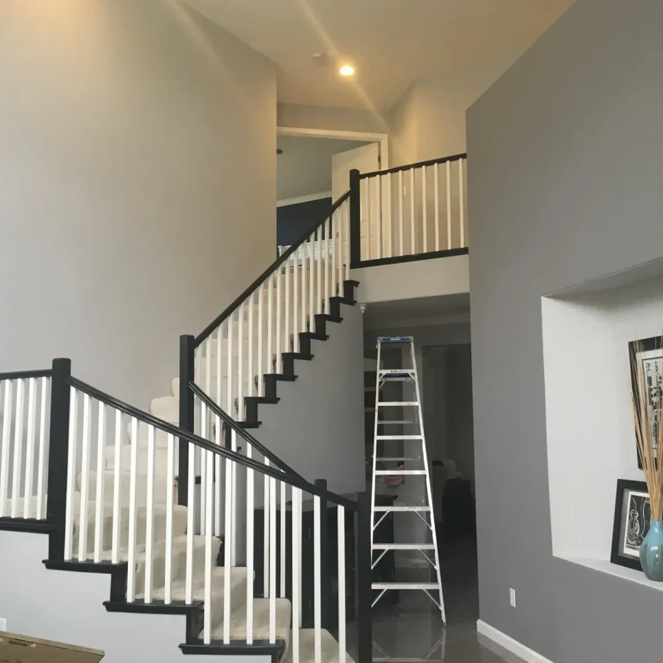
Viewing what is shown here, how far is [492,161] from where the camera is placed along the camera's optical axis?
4.61m

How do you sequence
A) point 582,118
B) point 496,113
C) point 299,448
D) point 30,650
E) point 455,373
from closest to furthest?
point 30,650 → point 582,118 → point 496,113 → point 299,448 → point 455,373

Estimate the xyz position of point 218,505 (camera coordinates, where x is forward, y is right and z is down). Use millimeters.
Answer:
(3455, -588, 907)

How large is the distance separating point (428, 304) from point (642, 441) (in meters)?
3.01

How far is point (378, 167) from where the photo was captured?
8.33 metres

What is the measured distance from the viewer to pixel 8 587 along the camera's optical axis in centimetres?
338

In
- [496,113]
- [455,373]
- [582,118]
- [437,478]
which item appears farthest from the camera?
[455,373]

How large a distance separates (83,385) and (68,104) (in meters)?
2.63

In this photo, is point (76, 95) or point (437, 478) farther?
point (437, 478)

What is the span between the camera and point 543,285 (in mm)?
3970

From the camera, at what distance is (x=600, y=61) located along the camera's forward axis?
137 inches

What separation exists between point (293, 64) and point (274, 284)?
3.01 meters

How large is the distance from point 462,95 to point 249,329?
4.24m

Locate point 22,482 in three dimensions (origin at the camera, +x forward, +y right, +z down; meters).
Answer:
(4.30, -2.01, 0.98)

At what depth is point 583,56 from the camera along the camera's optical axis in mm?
3624

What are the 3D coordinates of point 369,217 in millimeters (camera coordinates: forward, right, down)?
(6368, 372, -1102)

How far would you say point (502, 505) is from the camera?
437cm

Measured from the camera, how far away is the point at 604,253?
3.40m

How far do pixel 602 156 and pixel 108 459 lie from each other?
3710 millimetres

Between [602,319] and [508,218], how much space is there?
2.98ft

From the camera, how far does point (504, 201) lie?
444 cm

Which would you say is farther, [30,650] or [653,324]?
[653,324]

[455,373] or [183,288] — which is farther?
[455,373]
